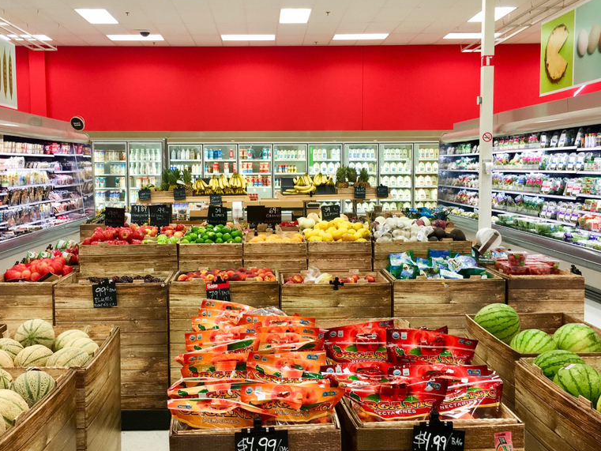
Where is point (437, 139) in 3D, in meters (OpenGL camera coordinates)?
(2.84, 1.81, -10.61)

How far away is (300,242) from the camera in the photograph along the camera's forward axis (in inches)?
157

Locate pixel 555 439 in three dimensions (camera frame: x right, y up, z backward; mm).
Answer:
(826, -694, -1697)

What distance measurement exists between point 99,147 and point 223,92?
2.94m

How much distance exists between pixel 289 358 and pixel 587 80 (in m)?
6.15

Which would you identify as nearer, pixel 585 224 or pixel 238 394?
pixel 238 394

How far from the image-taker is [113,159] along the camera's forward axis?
10547 millimetres

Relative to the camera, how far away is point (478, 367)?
1753 mm

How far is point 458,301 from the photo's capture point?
3.33m

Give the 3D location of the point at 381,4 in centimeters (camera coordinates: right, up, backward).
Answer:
(133, 365, -826)

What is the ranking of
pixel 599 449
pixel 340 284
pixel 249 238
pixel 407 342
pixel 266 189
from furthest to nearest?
pixel 266 189
pixel 249 238
pixel 340 284
pixel 407 342
pixel 599 449

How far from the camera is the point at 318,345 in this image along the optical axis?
6.64ft

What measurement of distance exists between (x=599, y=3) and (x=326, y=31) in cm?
517

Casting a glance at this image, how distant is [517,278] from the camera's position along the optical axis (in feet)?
10.9

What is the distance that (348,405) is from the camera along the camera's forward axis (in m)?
1.67

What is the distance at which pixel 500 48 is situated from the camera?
37.3 feet

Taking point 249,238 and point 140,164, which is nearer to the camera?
point 249,238

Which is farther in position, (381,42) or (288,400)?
(381,42)

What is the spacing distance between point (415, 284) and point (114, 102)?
9.55 meters

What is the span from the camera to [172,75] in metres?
10.9

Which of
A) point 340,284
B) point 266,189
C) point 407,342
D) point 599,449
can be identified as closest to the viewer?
point 599,449

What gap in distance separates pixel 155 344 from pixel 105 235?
3.90ft

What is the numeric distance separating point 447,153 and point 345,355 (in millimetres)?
9753
